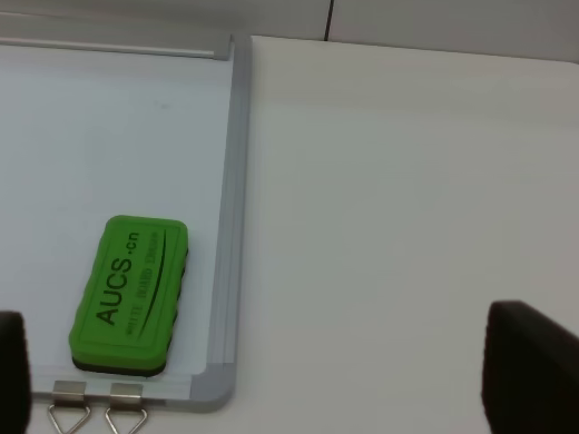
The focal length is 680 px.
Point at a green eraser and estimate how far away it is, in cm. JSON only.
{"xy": [130, 292], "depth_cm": 42.5}
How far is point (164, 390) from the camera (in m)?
0.401
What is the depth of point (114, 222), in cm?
46.5
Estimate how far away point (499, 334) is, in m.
0.115
